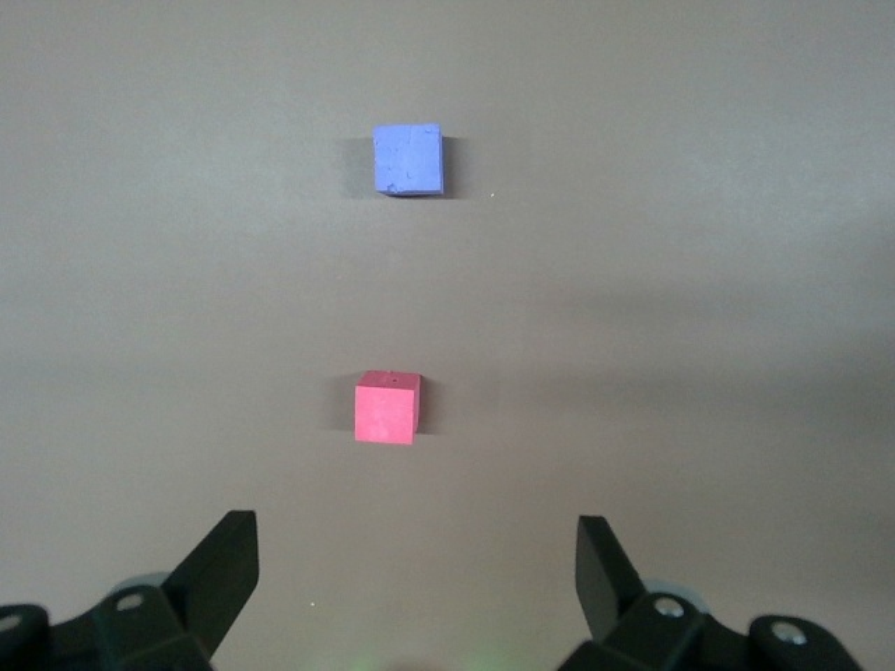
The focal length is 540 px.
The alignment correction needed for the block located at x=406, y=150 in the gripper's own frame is 33 millimeters left and 209 millimeters up.
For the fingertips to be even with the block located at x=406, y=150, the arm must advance 355 millimeters.
